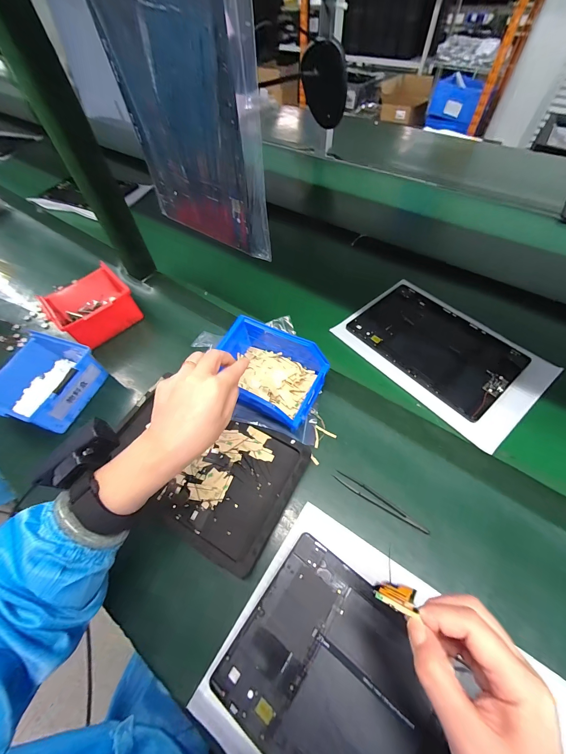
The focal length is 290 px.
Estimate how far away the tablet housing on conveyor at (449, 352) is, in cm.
45.6
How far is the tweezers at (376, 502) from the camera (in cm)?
33.4
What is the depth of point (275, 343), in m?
0.364
